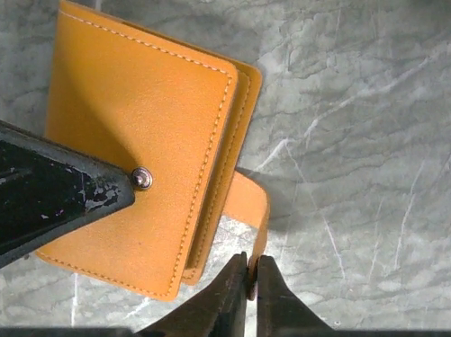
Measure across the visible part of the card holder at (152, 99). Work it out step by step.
Physical span ≈ 10.4 cm
Edges: (146, 294), (168, 37)
Span in the image = sqrt((168 - 146)^2 + (294 - 37)^2) = 258 px
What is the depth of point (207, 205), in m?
0.16
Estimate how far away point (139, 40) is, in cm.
13.1
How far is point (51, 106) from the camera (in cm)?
14.6
